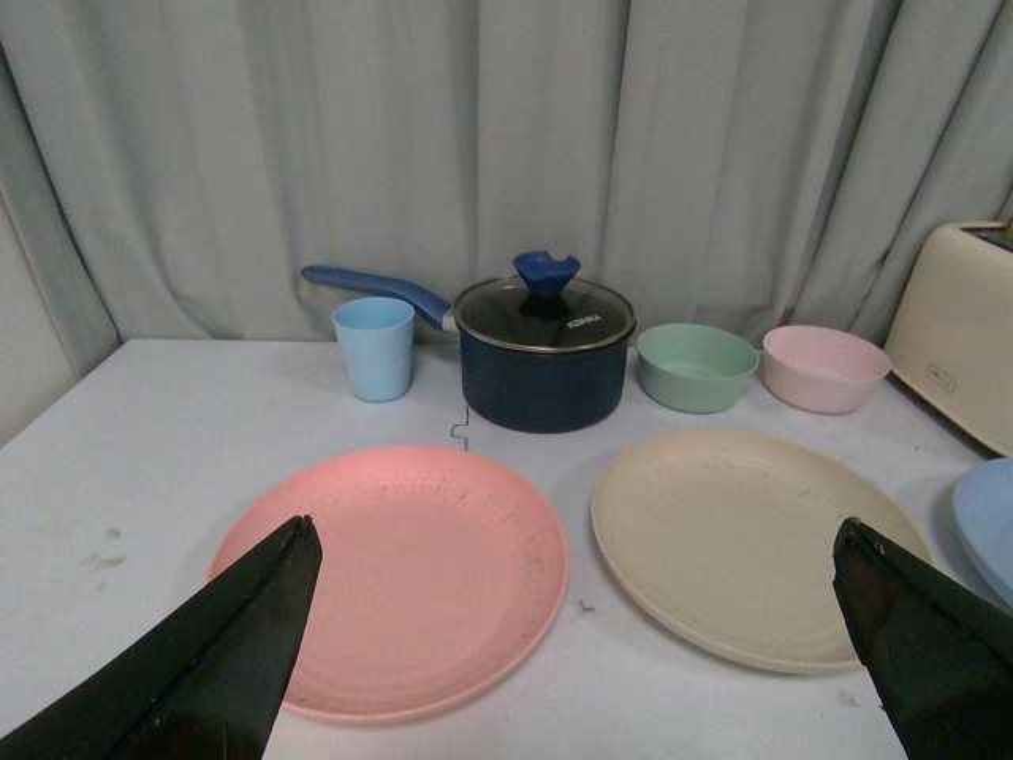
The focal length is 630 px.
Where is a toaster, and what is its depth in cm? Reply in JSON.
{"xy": [952, 333], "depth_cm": 58.5}
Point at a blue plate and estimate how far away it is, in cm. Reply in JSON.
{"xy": [983, 499], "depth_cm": 47.3}
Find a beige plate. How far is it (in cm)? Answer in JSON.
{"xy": [716, 521], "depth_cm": 46.8}
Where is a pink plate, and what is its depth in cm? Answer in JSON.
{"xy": [440, 585], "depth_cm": 41.4}
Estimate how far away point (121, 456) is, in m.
0.536
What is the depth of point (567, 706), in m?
0.346
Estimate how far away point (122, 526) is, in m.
0.464
